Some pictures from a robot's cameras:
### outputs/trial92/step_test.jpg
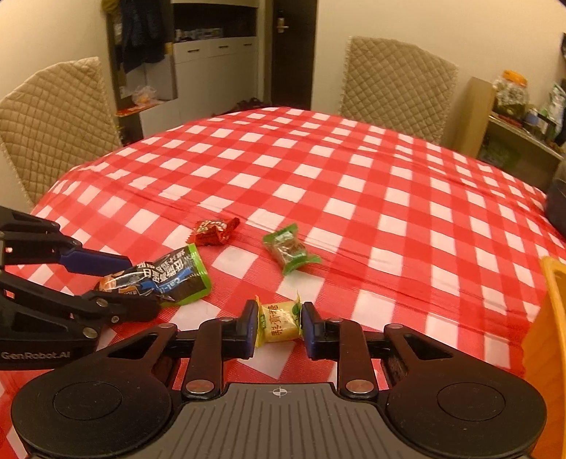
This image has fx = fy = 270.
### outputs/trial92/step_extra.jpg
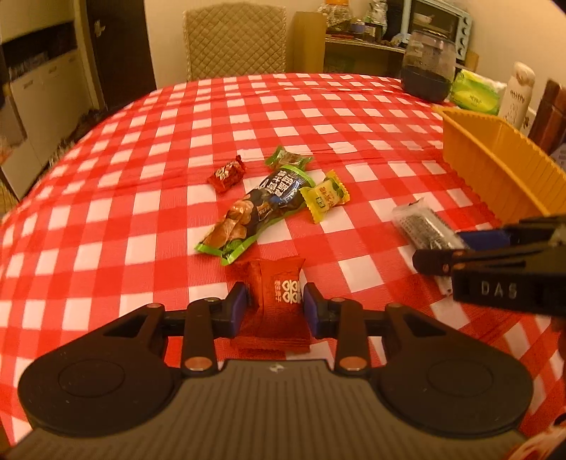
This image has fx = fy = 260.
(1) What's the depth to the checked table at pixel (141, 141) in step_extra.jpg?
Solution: 316 mm.
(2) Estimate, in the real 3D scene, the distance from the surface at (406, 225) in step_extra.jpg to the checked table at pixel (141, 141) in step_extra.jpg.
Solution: 331 mm.
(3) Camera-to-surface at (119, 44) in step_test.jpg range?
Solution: 1425 mm.
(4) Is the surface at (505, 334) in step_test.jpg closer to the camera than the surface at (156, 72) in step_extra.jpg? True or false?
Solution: True.
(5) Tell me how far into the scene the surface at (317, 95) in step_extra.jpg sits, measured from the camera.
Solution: 418 mm.
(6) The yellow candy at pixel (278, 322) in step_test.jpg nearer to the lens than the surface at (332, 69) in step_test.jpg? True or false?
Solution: True.
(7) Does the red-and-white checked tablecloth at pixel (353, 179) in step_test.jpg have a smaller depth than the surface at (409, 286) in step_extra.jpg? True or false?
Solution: False.
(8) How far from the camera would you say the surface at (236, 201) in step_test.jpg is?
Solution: 262 mm.
